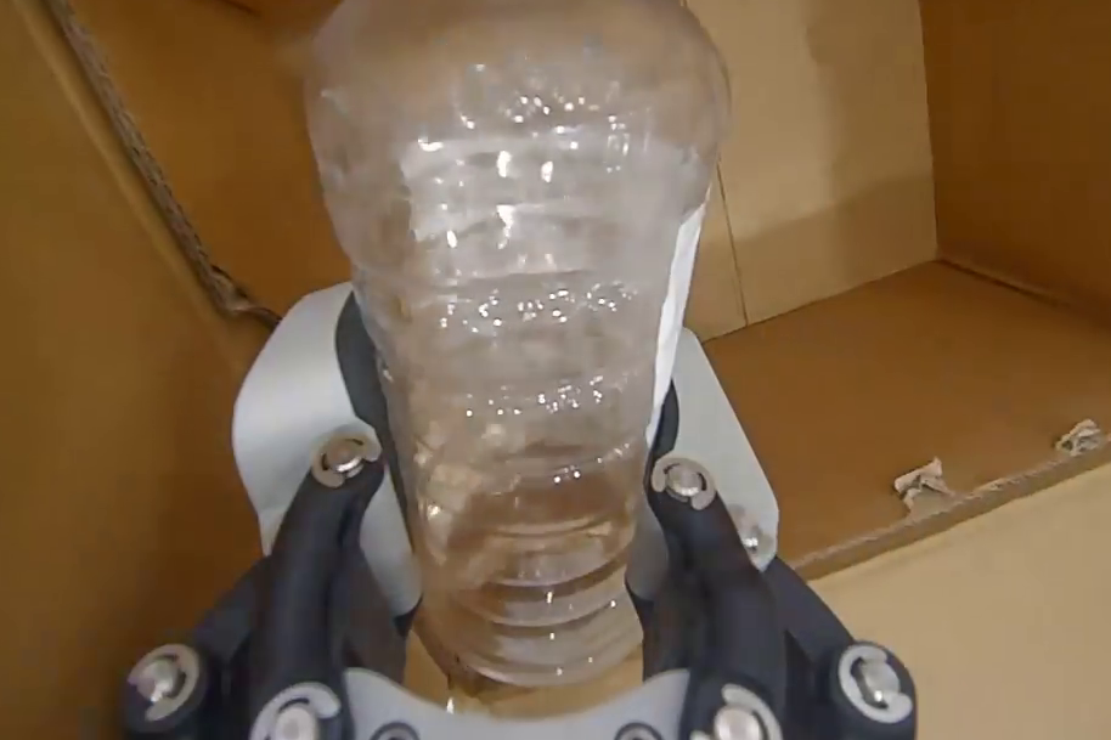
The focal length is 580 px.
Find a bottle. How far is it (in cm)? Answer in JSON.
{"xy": [520, 107], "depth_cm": 7.3}
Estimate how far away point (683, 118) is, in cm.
7.9
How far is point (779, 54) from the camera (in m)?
0.27
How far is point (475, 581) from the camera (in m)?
0.12
